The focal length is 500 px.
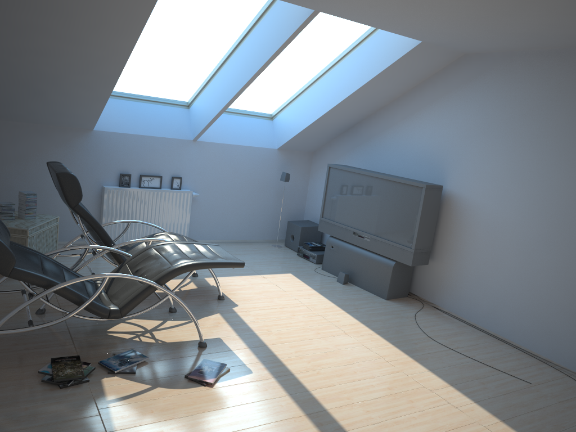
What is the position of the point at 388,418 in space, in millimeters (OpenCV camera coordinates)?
(700, 1401, 3457)

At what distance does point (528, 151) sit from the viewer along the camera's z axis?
4.97 m

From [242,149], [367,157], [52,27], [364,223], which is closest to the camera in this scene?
[52,27]

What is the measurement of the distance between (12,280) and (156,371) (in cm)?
231

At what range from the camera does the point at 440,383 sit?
4.06 metres

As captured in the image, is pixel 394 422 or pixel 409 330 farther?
pixel 409 330

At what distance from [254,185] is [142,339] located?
3935 mm

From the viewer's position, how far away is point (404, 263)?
5.80 metres

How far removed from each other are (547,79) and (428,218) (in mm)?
1849

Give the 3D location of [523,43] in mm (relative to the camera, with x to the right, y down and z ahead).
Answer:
(2232, -1635, 4730)

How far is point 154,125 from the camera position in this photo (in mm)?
6791

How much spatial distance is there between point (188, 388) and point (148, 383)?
0.28 meters

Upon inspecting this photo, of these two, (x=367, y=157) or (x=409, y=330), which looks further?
(x=367, y=157)

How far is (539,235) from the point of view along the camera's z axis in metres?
4.86

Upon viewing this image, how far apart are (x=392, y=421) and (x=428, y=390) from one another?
2.07ft

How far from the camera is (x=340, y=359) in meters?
4.25

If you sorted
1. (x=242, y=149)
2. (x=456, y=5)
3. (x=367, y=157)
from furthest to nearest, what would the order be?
(x=242, y=149), (x=367, y=157), (x=456, y=5)

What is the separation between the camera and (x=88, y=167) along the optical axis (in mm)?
6390

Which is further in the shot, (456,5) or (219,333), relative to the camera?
(219,333)

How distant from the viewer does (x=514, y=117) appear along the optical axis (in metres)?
5.10

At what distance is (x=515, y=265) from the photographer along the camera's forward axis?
5066 millimetres

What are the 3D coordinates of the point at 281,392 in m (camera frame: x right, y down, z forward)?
(-0.05, 1.27, 3.59)

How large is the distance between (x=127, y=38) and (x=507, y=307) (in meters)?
4.57
